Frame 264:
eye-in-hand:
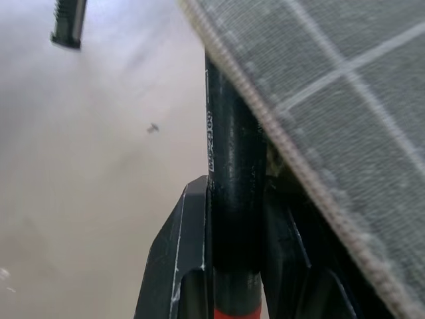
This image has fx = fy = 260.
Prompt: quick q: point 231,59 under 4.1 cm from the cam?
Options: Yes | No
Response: No

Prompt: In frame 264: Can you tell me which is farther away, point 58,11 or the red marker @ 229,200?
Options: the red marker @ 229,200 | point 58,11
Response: point 58,11

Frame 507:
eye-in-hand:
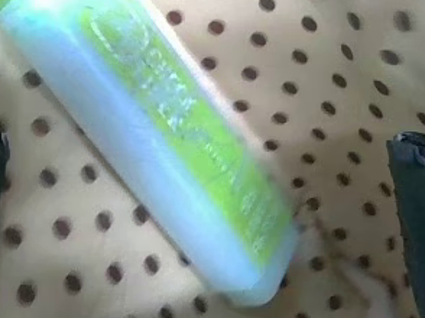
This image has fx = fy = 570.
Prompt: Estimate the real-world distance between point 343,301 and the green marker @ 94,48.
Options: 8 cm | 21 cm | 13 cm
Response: 8 cm

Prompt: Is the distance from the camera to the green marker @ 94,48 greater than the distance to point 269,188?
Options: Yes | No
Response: No

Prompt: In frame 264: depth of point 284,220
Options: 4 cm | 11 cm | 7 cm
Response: 7 cm

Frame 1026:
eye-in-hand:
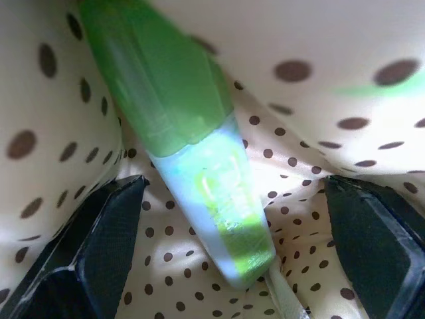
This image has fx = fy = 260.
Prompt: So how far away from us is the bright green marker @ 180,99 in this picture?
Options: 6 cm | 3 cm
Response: 6 cm

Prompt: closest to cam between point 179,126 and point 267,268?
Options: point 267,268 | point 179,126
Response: point 179,126

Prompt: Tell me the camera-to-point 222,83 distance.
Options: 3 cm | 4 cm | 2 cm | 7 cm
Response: 7 cm

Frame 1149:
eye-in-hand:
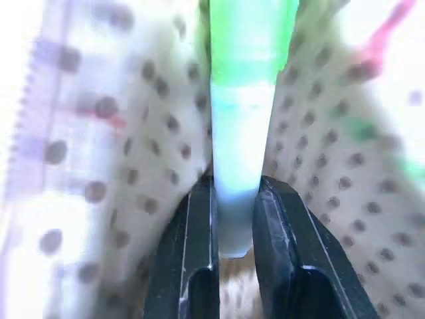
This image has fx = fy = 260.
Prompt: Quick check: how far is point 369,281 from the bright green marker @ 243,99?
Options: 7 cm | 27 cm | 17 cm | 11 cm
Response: 7 cm

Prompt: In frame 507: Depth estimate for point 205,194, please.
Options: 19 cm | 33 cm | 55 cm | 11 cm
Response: 11 cm

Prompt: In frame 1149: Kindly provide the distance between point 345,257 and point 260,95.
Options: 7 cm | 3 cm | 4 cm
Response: 4 cm

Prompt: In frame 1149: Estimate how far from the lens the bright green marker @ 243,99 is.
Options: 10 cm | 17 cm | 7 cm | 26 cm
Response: 7 cm

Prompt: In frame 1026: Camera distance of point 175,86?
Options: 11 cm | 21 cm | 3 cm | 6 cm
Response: 6 cm

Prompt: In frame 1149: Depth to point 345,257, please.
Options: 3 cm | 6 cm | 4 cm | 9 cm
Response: 6 cm

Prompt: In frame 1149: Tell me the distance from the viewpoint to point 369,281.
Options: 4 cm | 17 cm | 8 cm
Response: 8 cm

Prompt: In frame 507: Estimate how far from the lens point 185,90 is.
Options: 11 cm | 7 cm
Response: 11 cm

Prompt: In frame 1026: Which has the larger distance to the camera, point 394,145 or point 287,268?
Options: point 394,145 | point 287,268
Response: point 287,268

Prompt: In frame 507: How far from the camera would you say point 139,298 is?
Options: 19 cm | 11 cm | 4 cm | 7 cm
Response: 11 cm

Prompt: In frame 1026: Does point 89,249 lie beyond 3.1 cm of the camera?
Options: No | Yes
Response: Yes

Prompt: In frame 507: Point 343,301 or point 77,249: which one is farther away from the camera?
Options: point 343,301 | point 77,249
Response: point 343,301

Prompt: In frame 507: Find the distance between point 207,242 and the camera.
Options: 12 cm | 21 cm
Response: 12 cm

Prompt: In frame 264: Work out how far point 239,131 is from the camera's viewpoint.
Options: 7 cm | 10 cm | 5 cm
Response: 7 cm

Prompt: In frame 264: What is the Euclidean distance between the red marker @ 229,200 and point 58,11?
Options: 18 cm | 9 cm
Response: 18 cm

